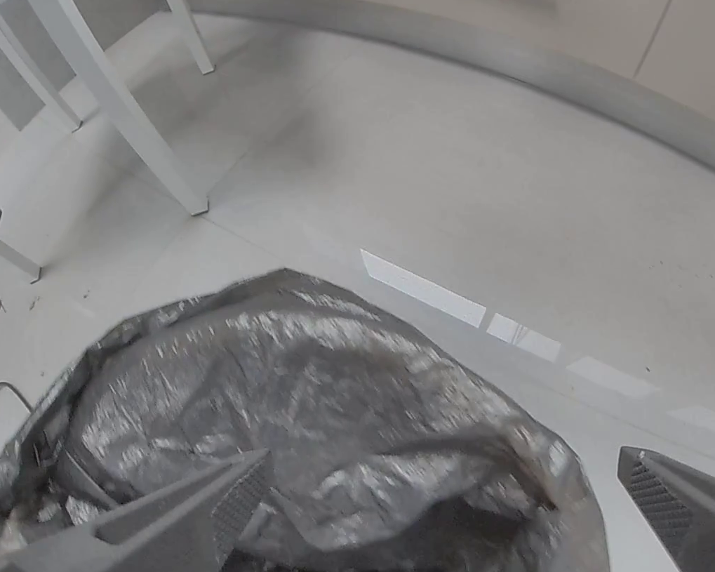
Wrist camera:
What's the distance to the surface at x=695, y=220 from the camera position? 37.0 cm
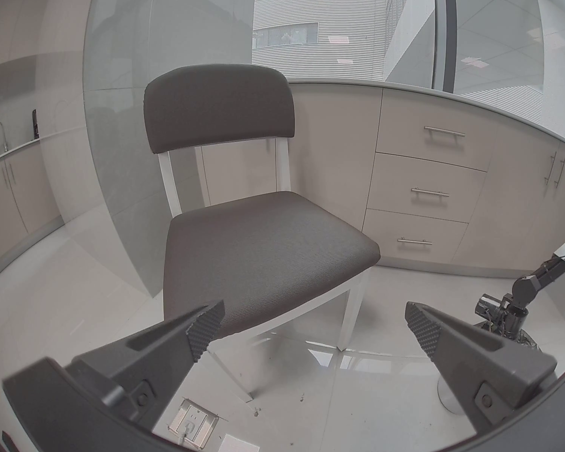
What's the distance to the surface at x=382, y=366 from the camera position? 49.8 cm
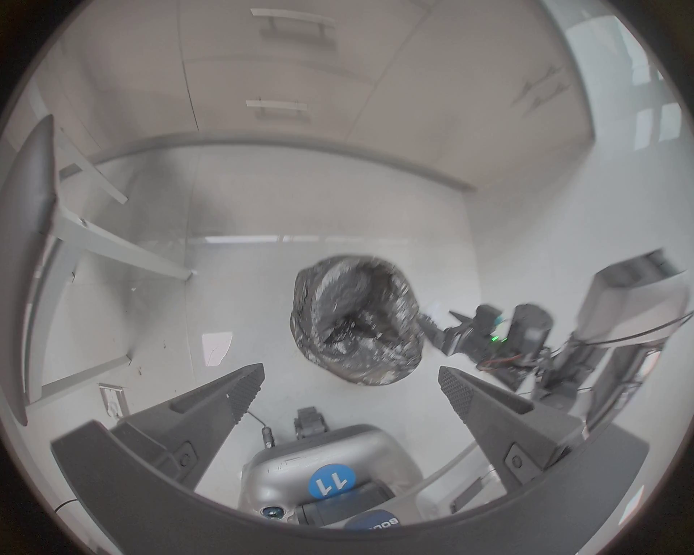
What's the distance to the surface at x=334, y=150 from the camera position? 63.3 cm
